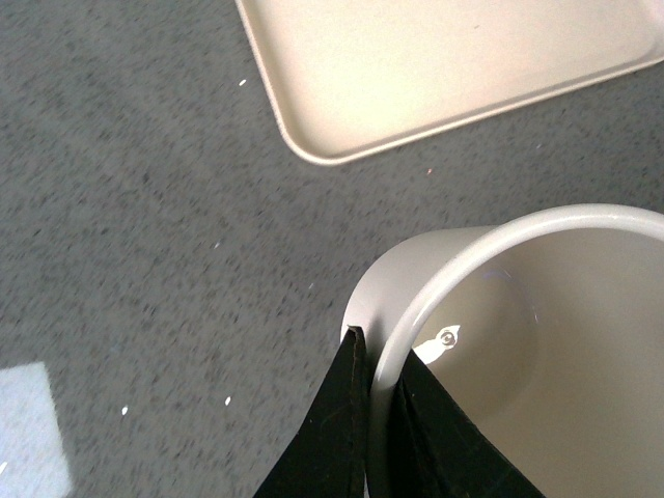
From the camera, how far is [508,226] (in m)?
0.074

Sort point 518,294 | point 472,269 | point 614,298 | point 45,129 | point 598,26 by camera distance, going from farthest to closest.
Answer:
point 598,26 > point 45,129 > point 518,294 > point 614,298 > point 472,269

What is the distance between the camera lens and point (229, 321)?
0.853 feet

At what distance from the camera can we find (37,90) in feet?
0.945

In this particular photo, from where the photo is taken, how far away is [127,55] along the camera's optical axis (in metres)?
0.296

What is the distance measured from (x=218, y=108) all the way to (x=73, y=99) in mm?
102

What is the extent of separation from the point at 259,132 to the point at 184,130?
0.052 m

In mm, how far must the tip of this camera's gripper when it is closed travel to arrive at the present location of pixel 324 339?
162

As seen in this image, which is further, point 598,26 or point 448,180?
point 598,26

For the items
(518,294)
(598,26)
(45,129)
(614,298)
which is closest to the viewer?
(614,298)

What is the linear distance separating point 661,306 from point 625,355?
2.4 cm

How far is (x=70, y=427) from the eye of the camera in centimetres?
24.5

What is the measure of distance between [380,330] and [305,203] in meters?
0.196

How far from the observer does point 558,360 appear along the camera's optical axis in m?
0.151

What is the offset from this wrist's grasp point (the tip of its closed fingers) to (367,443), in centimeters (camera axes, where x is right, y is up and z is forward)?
(-0.2, -1.3, -2.5)

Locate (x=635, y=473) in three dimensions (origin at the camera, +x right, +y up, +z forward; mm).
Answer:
(84, -60, 114)

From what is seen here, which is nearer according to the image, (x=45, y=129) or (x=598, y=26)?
(x=45, y=129)

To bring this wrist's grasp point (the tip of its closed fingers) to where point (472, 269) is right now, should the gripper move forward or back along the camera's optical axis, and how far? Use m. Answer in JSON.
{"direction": "back", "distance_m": 0.027}

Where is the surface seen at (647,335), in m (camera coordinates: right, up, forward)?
(0.091, -0.023, 0.118)

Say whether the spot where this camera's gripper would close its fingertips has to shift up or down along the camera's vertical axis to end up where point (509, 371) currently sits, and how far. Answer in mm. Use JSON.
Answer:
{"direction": "down", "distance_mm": 25}

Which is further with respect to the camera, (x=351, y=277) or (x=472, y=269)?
(x=351, y=277)

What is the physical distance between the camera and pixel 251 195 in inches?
10.89

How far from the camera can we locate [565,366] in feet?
0.481

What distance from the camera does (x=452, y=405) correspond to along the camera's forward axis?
0.242 feet

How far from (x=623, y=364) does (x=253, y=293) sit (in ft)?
0.643

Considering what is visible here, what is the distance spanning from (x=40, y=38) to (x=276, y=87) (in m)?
0.176

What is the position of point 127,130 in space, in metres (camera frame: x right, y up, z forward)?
(-0.141, 0.086, 0.284)
